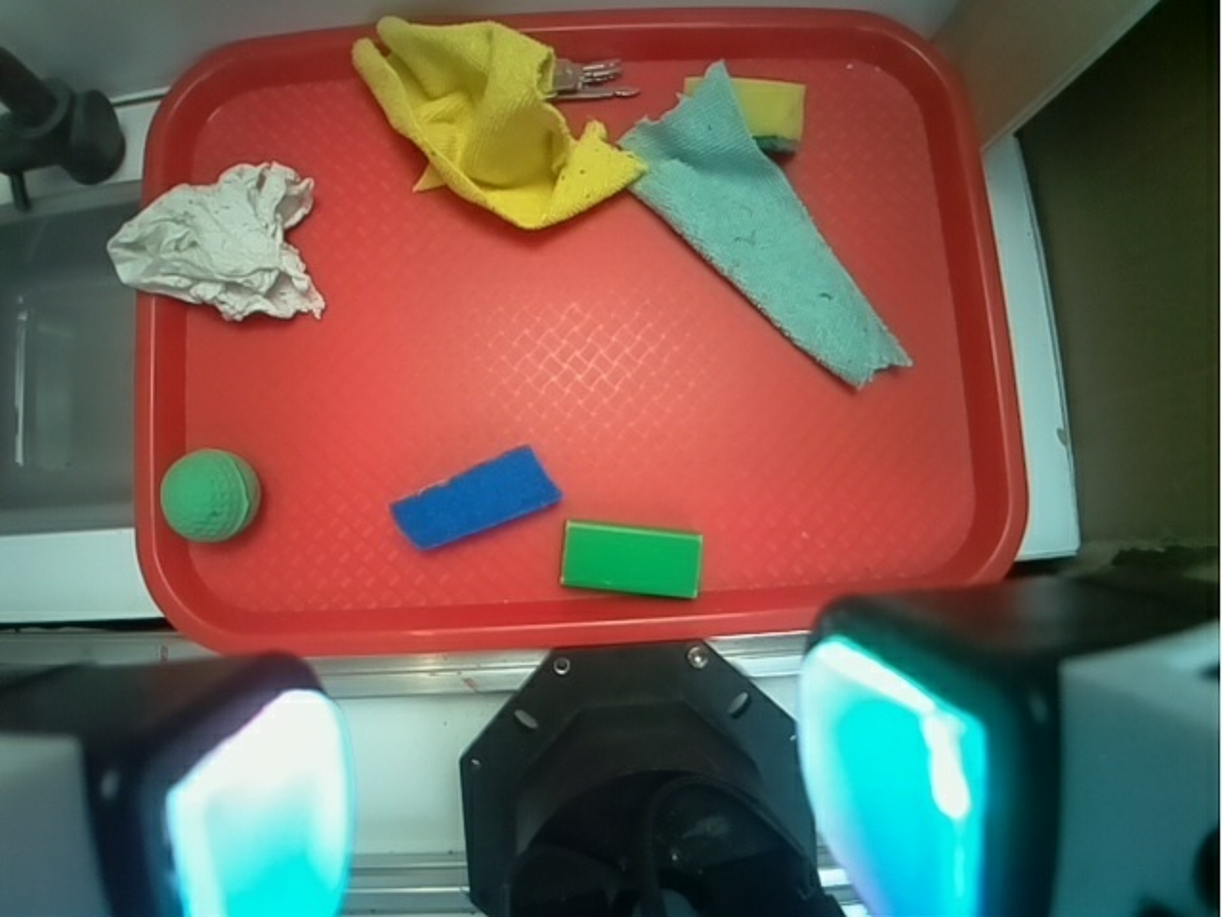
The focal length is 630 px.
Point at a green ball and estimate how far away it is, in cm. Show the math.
Pixel: (210, 495)
Endpoints: (161, 496), (260, 496)
Apparent size = 260 − 161 = 99 px
Actual size ≈ 4.6 cm
Distance from the camera = focal length × actual size / apparent size = 630 × 4.6 / 99 = 29.3 cm
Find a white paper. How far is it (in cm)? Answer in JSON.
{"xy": [218, 241], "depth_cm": 32.5}
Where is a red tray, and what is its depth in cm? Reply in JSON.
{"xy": [573, 363], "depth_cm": 34.2}
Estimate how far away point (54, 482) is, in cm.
34.7
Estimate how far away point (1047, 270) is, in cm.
35.9
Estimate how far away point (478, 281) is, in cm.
34.4
